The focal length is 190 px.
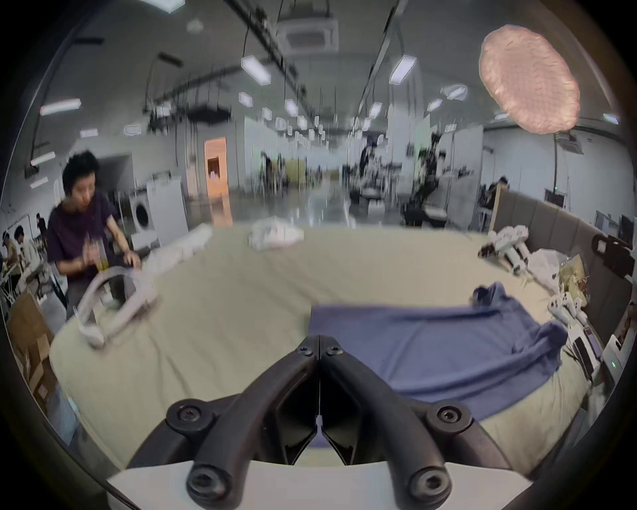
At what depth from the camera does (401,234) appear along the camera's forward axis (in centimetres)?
87.1

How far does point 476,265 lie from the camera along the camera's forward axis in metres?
0.59

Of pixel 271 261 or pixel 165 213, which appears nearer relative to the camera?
pixel 271 261

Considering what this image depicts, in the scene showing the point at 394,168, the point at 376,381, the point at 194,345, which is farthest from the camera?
the point at 394,168

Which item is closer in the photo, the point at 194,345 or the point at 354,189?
the point at 194,345

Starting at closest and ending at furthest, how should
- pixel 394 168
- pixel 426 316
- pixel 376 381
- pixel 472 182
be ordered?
1. pixel 376 381
2. pixel 426 316
3. pixel 472 182
4. pixel 394 168

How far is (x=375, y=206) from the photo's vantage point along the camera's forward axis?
3.35 meters

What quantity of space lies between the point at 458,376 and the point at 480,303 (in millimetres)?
260

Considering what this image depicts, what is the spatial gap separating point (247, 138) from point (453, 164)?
6412 millimetres

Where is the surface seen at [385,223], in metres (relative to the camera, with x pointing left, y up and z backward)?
(-1.007, 0.487, -2.710)

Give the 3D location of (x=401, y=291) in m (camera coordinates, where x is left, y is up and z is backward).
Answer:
(-0.221, -0.095, -0.463)

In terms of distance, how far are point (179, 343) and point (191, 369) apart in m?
0.08

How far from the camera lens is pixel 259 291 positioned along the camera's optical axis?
0.46m

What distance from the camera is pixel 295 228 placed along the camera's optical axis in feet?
2.79

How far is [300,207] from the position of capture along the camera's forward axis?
11.939ft

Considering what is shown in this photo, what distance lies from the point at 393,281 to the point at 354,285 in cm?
12.2

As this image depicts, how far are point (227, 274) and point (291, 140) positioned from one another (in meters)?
7.10

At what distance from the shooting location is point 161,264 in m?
0.55

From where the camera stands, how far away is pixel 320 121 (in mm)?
5719

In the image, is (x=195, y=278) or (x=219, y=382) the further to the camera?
(x=195, y=278)

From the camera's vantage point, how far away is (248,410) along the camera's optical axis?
0.05 meters

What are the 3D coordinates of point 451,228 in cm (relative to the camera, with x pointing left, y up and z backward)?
(-222.8, 45.1, -263.1)

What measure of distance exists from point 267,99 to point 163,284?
791.0 cm
